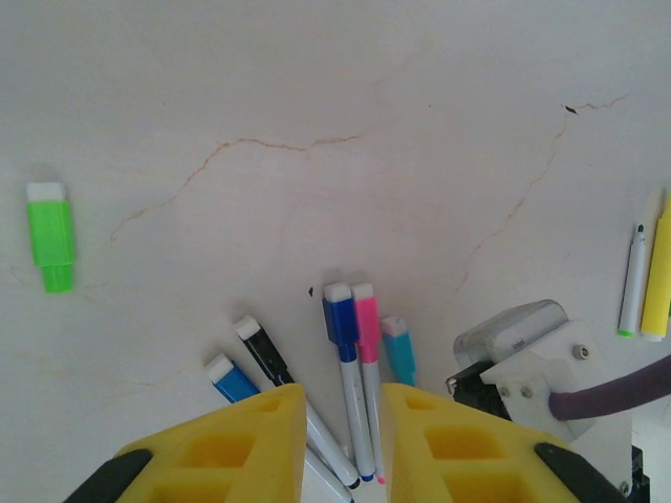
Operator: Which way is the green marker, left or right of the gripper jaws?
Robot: My answer: left.
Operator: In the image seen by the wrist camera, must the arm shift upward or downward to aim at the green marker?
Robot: Up, toward the green marker.
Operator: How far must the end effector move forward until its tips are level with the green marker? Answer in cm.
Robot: 7.1 centimeters or so.
